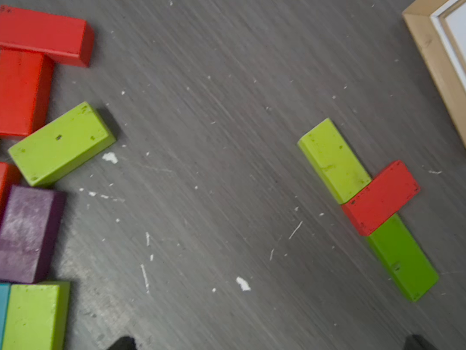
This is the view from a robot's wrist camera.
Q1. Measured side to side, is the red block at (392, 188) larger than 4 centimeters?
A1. no

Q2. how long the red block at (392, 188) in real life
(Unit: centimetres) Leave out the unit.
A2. 6.3

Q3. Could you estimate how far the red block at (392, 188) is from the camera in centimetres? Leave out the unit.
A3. 23.4

